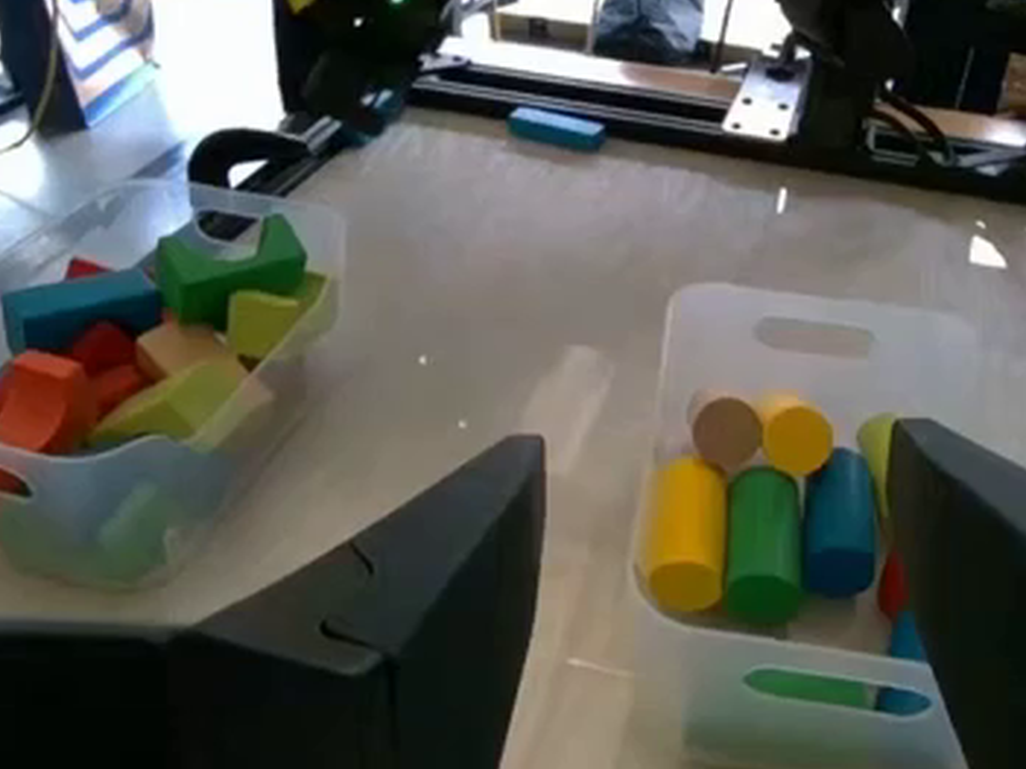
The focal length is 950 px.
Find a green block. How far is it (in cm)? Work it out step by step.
Position in the image: (194, 276)
Edges: (160, 288), (304, 263)
Apparent size = √((304 - 160)² + (288 - 263)²) = 146 px
Real size ≈ 6.5 cm
Distance = focal length × real size / apparent size = 950 × 6.5 / 146 = 42.3 cm
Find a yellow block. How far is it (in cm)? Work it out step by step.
Position in the image: (682, 568)
Edges: (651, 530), (724, 537)
Apparent size = √((724 - 651)² + (537 - 530)²) = 73 px
Real size ≈ 2.9 cm
Distance = focal length × real size / apparent size = 950 × 2.9 / 73 = 37.7 cm
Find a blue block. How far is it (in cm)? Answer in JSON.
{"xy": [51, 311], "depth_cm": 41.0}
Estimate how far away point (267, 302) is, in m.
0.431
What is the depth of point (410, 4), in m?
0.565
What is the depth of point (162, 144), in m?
2.708
